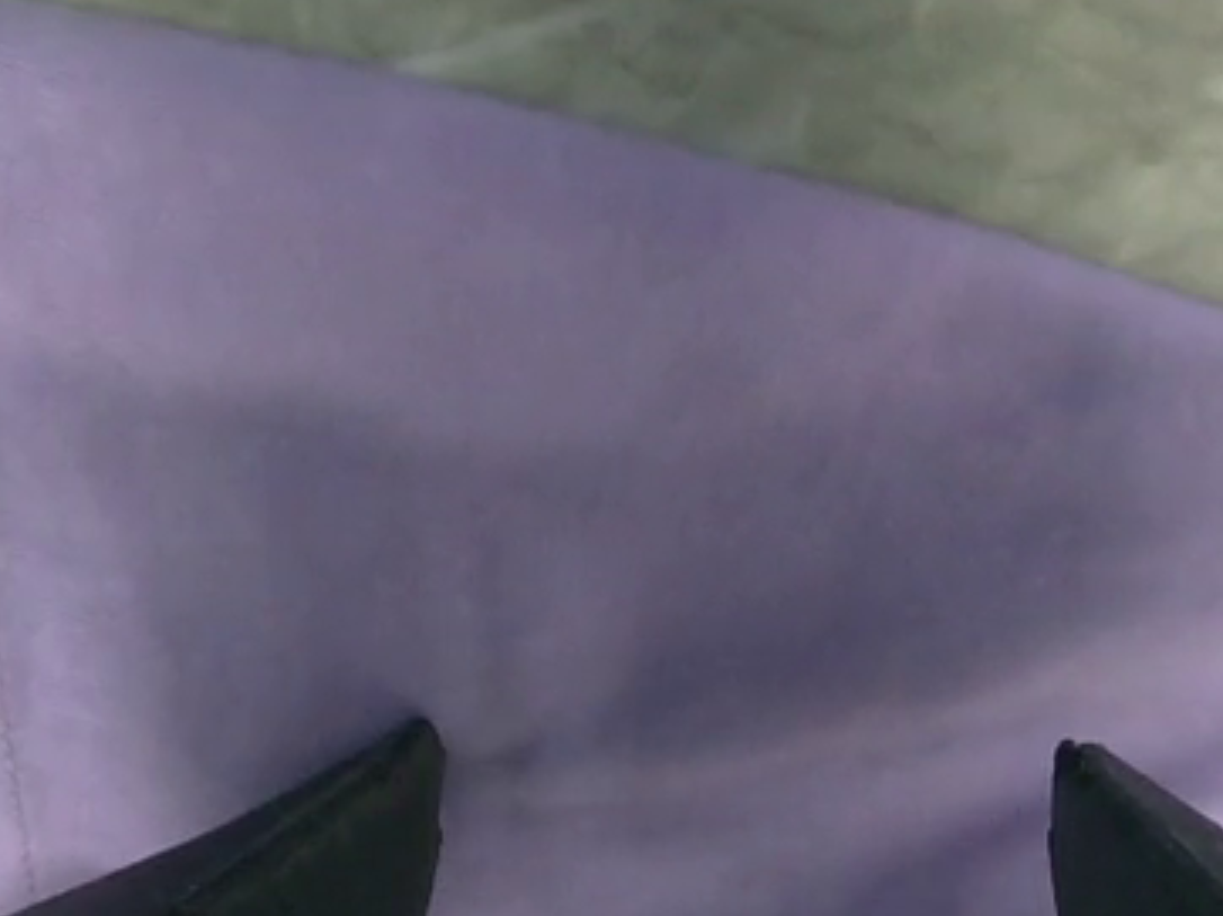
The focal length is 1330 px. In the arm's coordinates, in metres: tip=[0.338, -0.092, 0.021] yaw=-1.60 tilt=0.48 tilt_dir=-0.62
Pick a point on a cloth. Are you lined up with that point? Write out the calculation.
Cloth: pixel (207, 410)
Where the gripper would land: (724, 727)
Gap right in the image ≈ -0.049 m
Gap up in the image ≈ 0.044 m
Image right, in the arm's axes = (cos(yaw), sin(yaw)) = (cos(-1.60), sin(-1.60)) = (-0.029, -1.000)
Image up, in the arm's axes = (-sin(yaw), cos(yaw)) = (1.000, -0.029)
Move = gap right * image right + gap up * image up = -0.049 * (-0.029, -1.000) + 0.044 * (1.000, -0.029) = (0.045, 0.048) m
Target = tip + move = (0.338, -0.092) + (0.045, 0.048) = (0.383, -0.044) m
Distance to move = sqrt(0.045^2 + 0.048^2) = 0.066 m
Lined up (within 0.02 m)? 0.066 >= 0.02, so no
